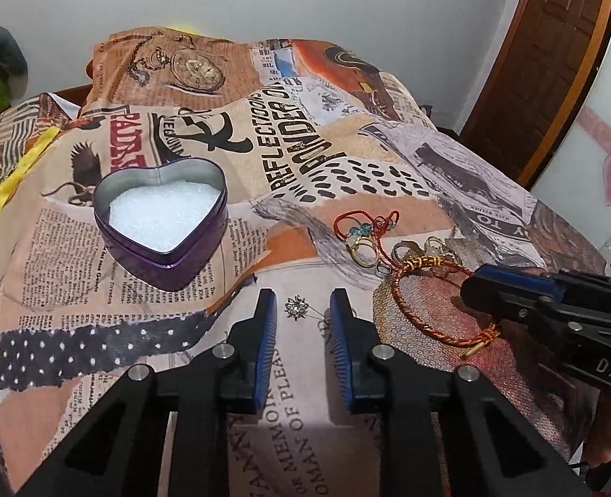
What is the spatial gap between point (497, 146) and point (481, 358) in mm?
2145

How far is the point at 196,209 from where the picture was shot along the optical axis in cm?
17.6

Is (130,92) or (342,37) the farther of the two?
(342,37)

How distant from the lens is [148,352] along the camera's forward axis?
131 mm

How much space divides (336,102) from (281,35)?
119.0cm

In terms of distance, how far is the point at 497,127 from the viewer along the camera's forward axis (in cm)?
157.4

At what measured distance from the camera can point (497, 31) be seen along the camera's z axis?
1.249 meters

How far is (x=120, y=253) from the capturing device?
0.153 meters

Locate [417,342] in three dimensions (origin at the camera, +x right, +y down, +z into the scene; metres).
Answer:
(0.053, 0.045, 0.122)

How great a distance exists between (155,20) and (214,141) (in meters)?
1.271

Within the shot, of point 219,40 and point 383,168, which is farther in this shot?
point 219,40

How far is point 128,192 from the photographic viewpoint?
7.17 inches

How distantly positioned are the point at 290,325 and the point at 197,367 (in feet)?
0.190

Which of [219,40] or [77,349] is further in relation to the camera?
[219,40]

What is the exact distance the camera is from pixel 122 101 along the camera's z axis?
0.366 m

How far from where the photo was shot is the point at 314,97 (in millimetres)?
374

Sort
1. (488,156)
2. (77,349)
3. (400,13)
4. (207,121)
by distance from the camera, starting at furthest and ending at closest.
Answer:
(488,156) > (400,13) > (207,121) > (77,349)

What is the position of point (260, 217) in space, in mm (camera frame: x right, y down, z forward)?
(-33, -22, 206)

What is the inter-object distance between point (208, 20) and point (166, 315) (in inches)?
55.96

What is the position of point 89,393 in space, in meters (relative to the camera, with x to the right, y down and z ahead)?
(-0.113, 0.080, 0.102)

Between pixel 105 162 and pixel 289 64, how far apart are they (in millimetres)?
611

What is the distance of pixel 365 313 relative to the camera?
5.35 inches

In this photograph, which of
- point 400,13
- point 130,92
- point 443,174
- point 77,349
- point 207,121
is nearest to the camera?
point 77,349
